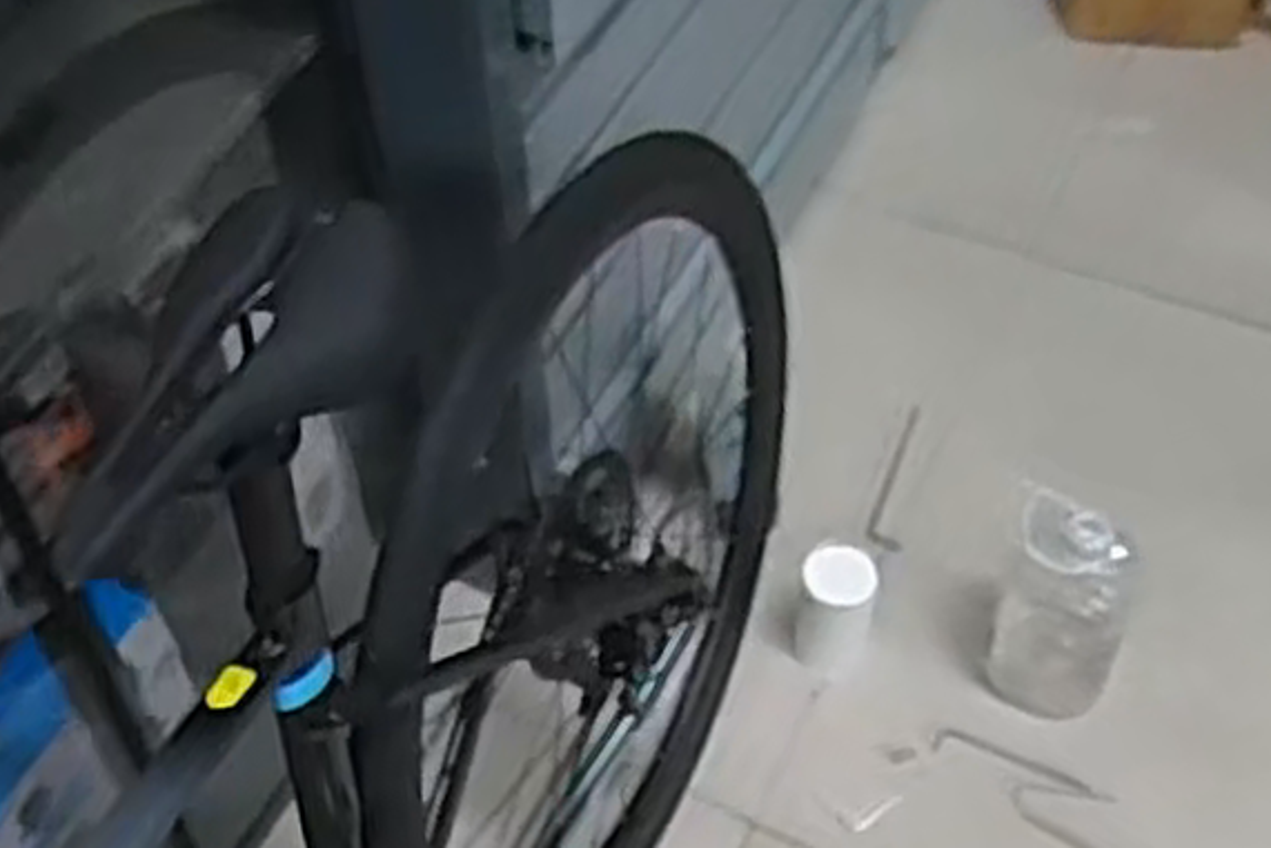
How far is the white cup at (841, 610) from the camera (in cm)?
157.3
